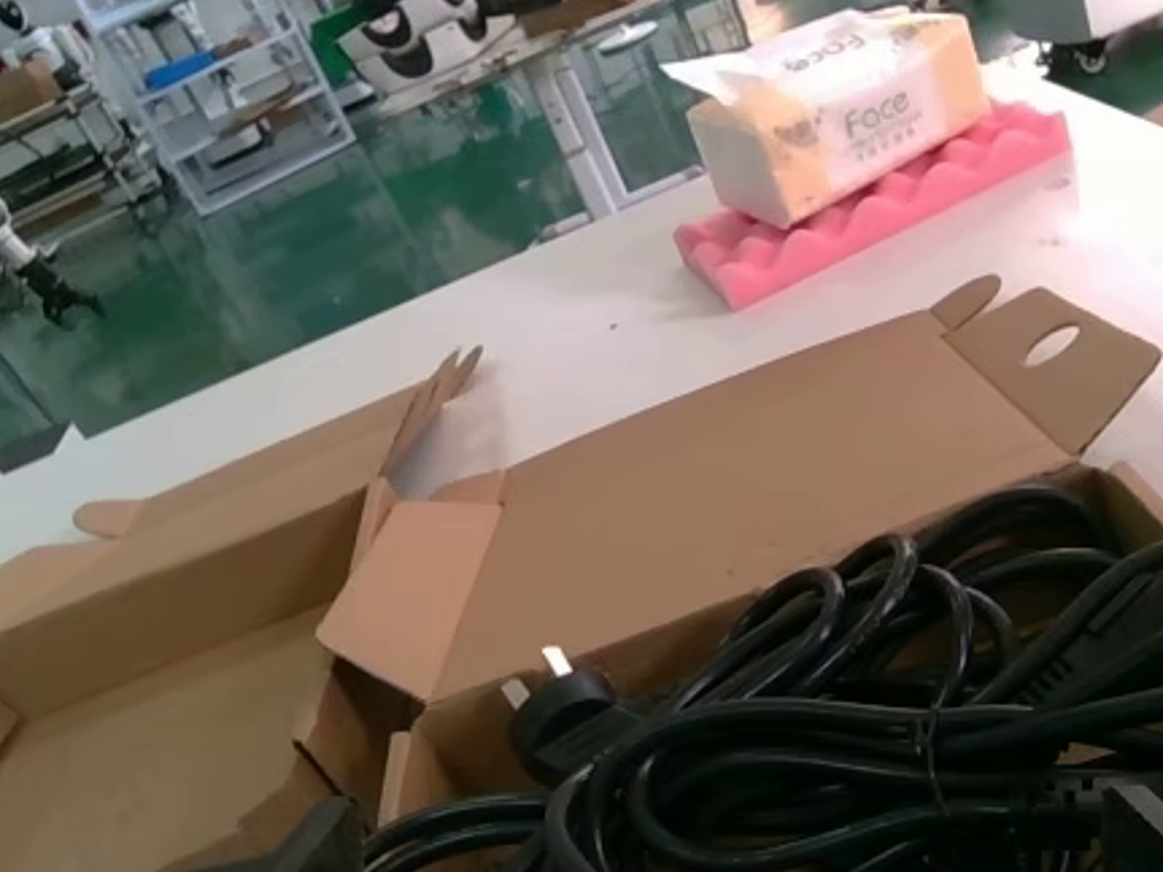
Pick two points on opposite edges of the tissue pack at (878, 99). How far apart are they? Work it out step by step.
True size ≈ 17.4 cm
Opposite edges: (700, 152), (977, 70)
Apparent size = √((977 − 700)² + (152 − 70)²) = 289 px
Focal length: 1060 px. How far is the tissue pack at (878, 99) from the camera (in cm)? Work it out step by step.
Distance = focal length × true size ÷ apparent size = 1060 × 17.4 ÷ 289 = 63.8 cm
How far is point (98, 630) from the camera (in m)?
0.523
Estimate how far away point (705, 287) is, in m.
0.674
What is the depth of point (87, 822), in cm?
44.0
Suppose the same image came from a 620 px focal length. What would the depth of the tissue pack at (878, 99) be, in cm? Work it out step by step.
Distance = focal length × true size ÷ apparent size = 620 × 17.4 ÷ 289 = 37.3 cm
